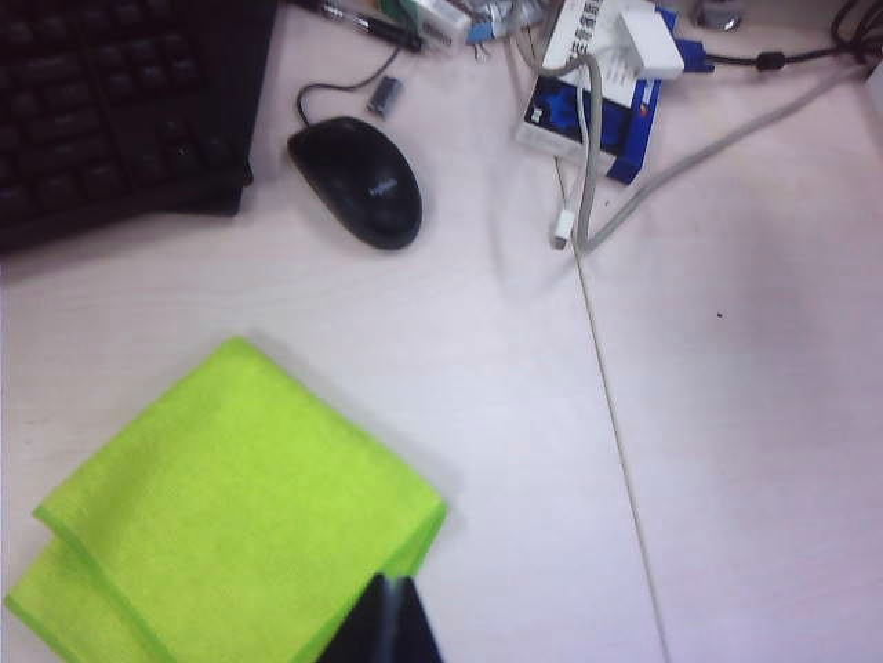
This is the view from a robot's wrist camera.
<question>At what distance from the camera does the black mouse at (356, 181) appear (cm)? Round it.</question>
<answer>Approximately 40 centimeters.</answer>
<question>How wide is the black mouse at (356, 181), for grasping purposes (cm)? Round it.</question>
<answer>Around 6 centimeters, I'd say.</answer>
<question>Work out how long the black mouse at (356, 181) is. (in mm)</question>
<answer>Roughly 103 millimeters at its longest.</answer>
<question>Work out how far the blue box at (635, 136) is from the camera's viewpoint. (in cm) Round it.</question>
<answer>48 centimeters or so.</answer>
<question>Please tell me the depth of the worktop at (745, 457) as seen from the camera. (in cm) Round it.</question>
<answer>About 41 centimeters.</answer>
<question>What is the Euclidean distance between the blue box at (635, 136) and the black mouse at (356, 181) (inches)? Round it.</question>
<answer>I get 9 inches.</answer>
